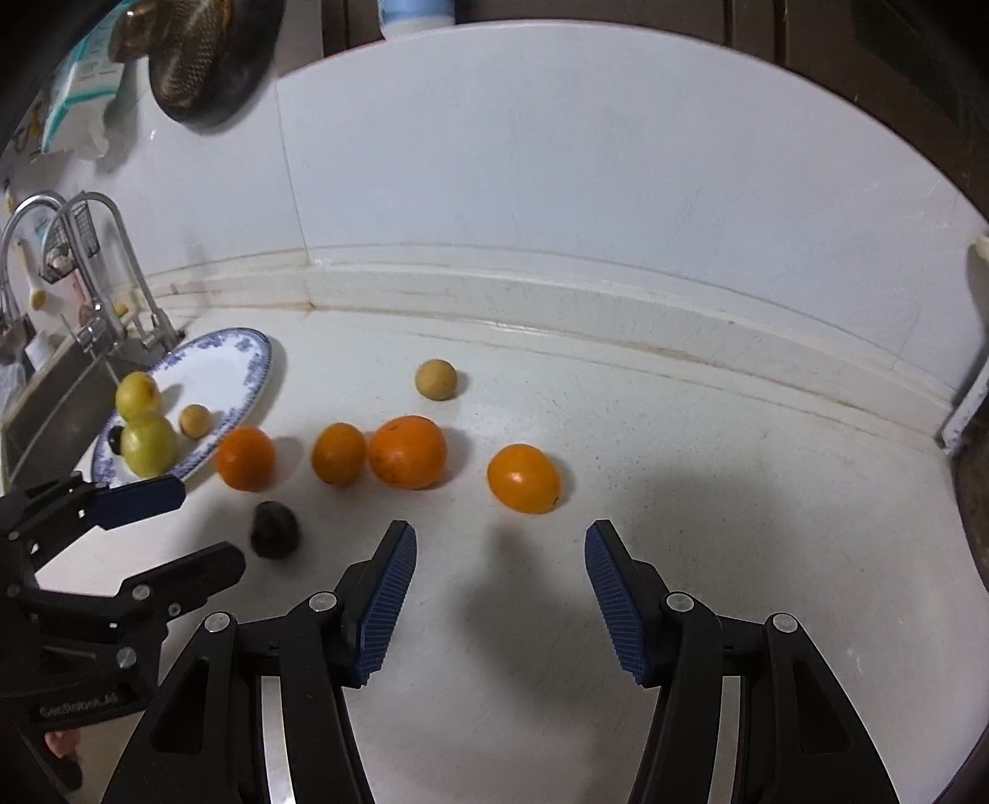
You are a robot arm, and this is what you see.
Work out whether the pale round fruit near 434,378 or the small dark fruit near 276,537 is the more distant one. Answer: The pale round fruit
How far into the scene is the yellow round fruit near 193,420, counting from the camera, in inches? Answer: 8.3 inches
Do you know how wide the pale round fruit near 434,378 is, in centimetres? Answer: 2.7 centimetres
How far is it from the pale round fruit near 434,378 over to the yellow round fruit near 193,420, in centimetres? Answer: 18.6 centimetres
